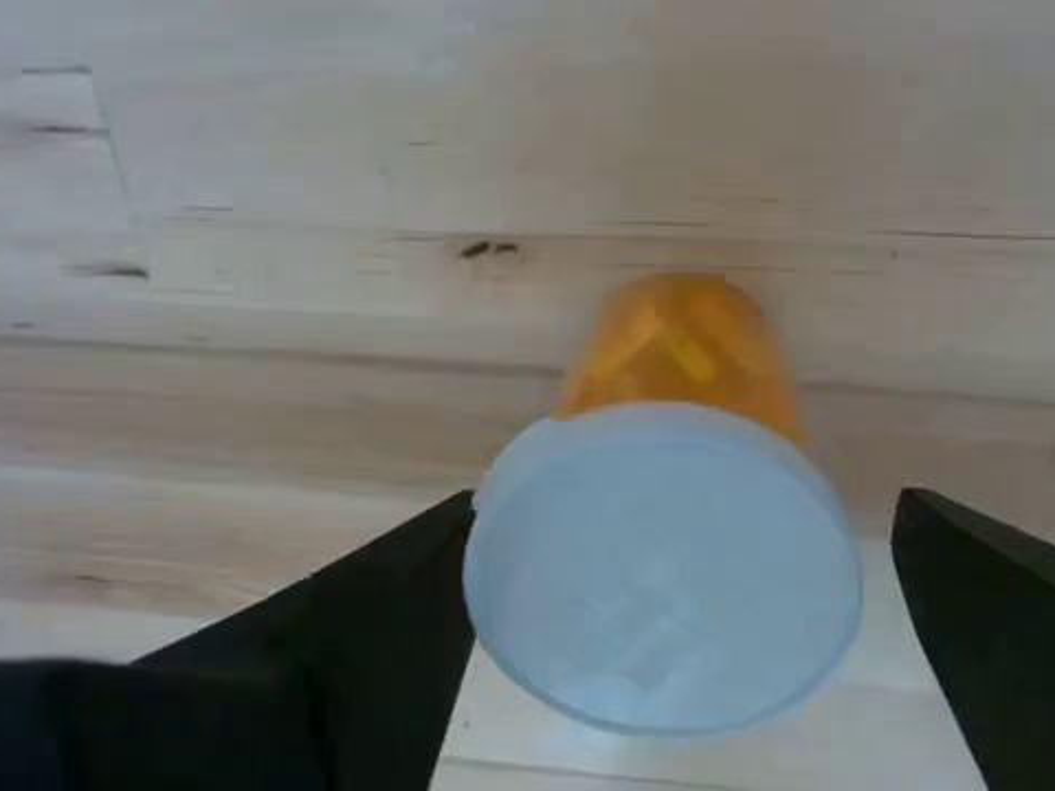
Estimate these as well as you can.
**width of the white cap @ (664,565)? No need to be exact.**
The width of the white cap @ (664,565) is 0.04 m.

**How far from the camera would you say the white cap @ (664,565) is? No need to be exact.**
From where the picture was taken, the white cap @ (664,565) is about 0.08 m away.

